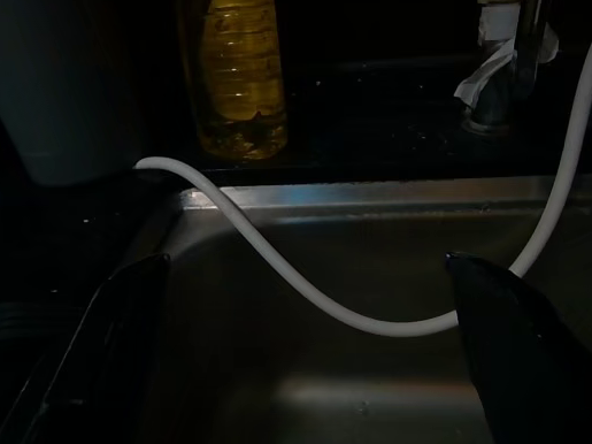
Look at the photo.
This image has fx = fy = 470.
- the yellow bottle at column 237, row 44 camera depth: 37.3 centimetres.
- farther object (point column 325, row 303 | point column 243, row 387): Point column 243, row 387.
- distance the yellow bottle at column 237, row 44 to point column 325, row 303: 21.9 centimetres.
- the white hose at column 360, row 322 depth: 37.1 centimetres.
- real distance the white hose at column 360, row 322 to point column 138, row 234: 18.3 centimetres.
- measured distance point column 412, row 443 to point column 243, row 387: 15.7 centimetres.
